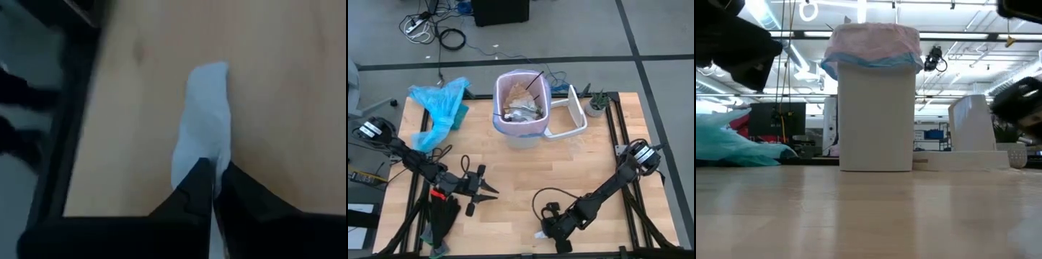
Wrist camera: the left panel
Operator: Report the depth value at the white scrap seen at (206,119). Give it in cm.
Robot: 11.2 cm
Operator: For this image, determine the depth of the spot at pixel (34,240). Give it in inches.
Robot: 1.5 in
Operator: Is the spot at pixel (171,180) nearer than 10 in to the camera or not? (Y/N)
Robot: Y
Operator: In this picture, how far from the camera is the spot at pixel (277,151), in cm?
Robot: 10.3 cm
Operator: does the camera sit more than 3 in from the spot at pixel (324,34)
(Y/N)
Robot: Y
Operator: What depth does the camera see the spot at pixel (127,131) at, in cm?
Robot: 12.2 cm
